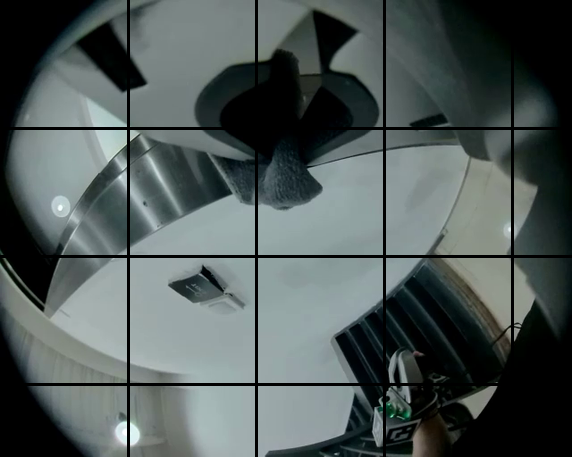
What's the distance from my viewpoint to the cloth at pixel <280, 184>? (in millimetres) 91
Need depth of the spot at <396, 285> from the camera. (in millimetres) 914
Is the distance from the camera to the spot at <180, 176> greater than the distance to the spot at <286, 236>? No
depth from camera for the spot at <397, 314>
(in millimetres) 868
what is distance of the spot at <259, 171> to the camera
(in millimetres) 100
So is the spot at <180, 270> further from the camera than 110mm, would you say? Yes
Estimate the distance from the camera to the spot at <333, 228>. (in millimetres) 247
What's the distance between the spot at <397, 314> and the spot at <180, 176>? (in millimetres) 1536
